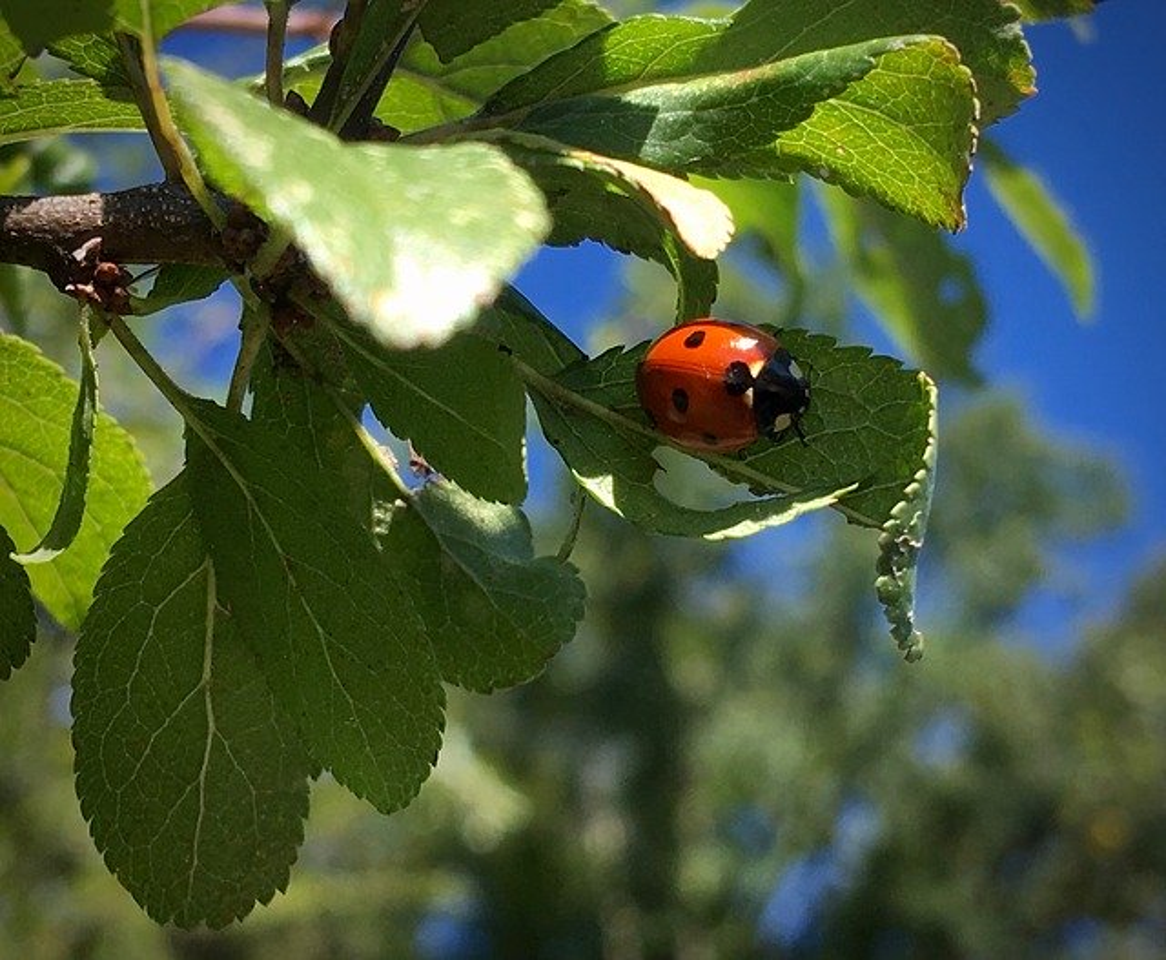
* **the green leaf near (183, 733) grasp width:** 0.4 in
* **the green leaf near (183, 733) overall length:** 0.8 in
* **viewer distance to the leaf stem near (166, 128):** 3.6 in
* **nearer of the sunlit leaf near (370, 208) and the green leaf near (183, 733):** the sunlit leaf
